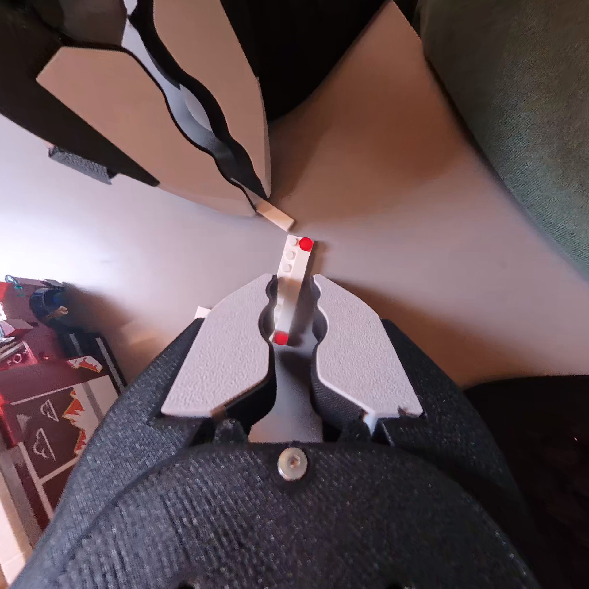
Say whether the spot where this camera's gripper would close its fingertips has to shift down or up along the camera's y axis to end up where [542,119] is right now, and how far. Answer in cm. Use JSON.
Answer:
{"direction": "up", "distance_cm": 6.8}

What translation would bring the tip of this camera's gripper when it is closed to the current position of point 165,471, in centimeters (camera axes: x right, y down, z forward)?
(-2.5, 4.4, -9.6)

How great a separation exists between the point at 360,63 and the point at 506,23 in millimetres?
79

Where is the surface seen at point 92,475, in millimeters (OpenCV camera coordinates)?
(-42, 37, 51)

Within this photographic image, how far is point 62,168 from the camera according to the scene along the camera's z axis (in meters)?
0.167

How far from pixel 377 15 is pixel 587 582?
0.318 metres

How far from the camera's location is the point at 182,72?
0.093m

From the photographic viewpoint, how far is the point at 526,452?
114 millimetres

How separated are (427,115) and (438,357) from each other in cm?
14.6

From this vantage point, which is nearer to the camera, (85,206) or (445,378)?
(445,378)

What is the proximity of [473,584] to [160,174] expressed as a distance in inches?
5.51

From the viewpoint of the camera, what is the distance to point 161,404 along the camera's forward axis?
2.54 inches

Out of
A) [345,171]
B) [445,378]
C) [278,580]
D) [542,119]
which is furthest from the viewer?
[345,171]

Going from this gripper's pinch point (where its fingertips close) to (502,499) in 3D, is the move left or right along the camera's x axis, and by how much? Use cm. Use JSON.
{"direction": "right", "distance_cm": 4.1}

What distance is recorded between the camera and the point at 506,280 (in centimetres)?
14.0

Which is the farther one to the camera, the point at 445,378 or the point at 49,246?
the point at 49,246

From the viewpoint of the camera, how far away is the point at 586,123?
0.101m

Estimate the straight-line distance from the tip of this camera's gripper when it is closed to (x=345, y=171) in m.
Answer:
0.074

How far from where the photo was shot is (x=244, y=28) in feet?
0.312

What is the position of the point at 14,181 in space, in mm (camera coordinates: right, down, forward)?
(-192, -77, 169)

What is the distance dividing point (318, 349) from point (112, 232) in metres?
0.160

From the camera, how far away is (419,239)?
0.146m

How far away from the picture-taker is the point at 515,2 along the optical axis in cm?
10.0

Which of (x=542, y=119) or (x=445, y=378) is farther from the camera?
(x=542, y=119)

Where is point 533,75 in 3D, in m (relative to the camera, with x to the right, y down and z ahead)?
(0.101, -0.093, 0.105)

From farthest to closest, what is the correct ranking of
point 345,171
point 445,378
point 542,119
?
point 345,171, point 542,119, point 445,378

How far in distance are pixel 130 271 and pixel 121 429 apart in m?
0.125
